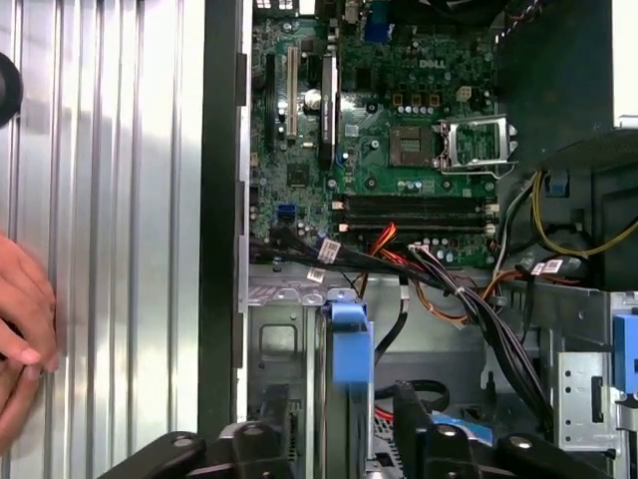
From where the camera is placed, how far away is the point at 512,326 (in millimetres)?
340

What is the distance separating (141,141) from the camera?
1.300 feet

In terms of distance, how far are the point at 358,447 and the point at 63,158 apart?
38.1 centimetres

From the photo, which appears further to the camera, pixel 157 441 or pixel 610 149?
pixel 610 149

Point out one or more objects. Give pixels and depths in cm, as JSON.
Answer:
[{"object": "disk", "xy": [347, 344], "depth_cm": 22.8}, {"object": "table", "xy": [120, 200], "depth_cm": 39.3}]

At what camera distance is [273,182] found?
1.253ft

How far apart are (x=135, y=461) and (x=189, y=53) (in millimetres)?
404

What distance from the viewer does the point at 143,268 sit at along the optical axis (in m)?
0.391

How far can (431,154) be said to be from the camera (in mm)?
390

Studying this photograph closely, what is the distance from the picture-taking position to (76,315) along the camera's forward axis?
15.28 inches

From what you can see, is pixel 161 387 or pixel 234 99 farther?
pixel 161 387

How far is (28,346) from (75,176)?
0.544 feet

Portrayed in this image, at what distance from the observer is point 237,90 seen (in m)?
0.227

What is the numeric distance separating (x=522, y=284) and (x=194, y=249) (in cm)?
30.3

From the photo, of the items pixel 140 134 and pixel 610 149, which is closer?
pixel 610 149

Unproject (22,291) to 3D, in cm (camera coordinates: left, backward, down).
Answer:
(26.8, -35.6, 4.4)

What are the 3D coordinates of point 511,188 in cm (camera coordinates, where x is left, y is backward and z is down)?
(-19.9, -40.1, -5.7)

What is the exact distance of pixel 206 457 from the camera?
103 mm
